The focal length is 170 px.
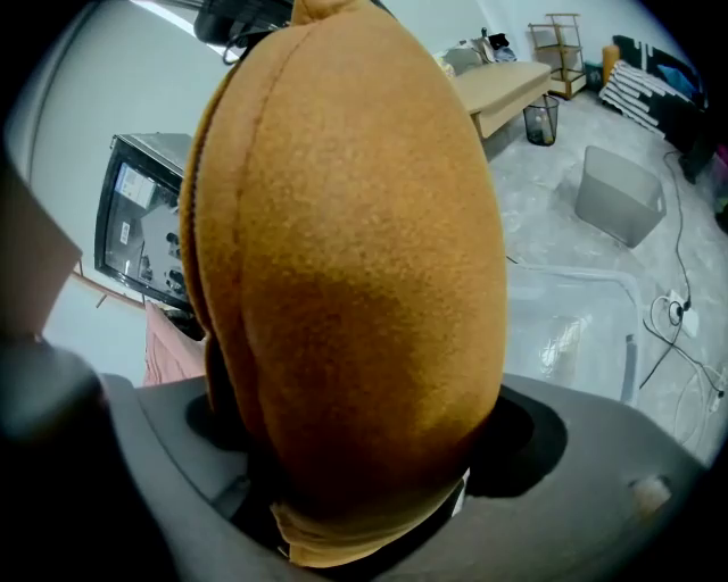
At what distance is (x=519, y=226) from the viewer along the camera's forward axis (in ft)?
1.909

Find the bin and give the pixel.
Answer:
(573, 331)

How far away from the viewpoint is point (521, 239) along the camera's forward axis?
1.854 feet

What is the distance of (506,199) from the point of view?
64.6 centimetres

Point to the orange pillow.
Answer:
(352, 262)

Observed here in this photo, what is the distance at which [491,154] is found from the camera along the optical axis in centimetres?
75.6
